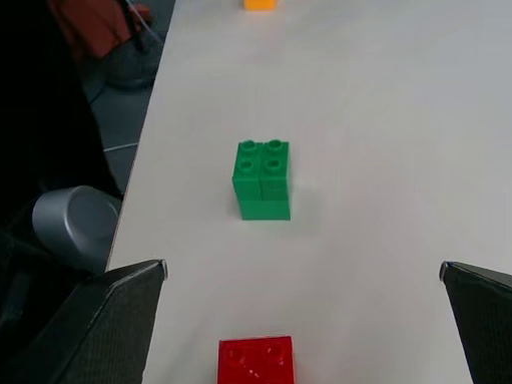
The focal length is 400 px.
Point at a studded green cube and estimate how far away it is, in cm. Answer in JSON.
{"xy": [262, 167], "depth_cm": 21.7}
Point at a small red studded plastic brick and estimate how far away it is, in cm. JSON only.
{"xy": [256, 380], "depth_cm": 15.0}
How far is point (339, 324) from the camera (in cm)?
19.6
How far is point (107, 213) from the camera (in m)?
0.43
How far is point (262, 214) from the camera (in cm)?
23.6
